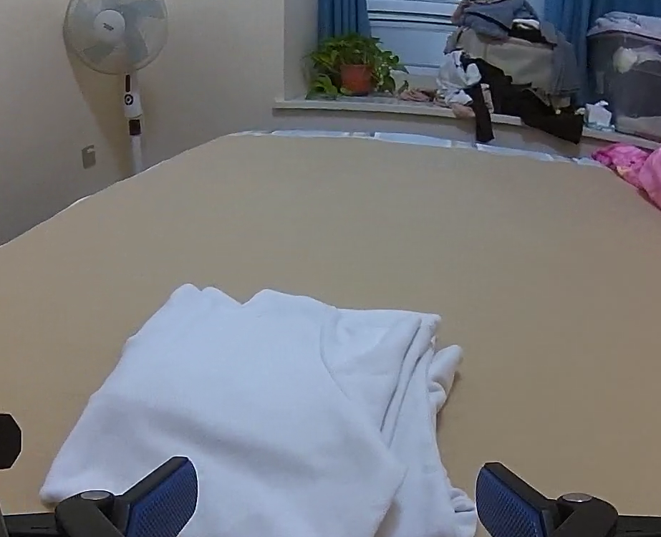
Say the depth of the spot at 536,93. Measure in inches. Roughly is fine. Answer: 80
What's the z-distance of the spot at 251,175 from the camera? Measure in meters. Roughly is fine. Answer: 1.14
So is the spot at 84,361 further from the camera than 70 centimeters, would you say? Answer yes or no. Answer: no
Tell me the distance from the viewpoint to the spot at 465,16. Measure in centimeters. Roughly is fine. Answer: 219
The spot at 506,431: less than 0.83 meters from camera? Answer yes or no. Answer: yes
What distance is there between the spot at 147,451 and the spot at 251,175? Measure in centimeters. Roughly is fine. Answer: 90
